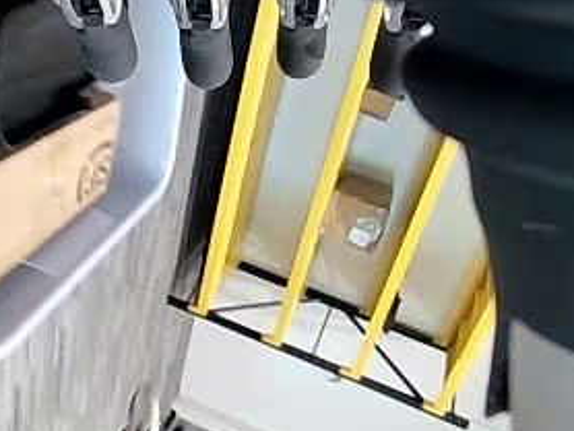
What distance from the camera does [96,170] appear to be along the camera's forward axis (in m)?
0.710

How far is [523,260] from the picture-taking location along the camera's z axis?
6.8 cm

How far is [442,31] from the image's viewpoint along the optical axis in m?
0.065

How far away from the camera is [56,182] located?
0.638 m

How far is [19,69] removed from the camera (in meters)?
0.533

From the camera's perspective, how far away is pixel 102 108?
0.673m

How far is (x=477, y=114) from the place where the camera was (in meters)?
0.063

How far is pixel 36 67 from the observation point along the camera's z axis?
55.3cm

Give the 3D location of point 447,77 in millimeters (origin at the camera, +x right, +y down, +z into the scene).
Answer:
(16, -14, 65)

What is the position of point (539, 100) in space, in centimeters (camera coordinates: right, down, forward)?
(2.2, -1.0, 5.8)

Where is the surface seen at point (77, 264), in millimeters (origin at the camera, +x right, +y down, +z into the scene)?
(-223, 53, 672)

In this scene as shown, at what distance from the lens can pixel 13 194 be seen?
56.8 centimetres
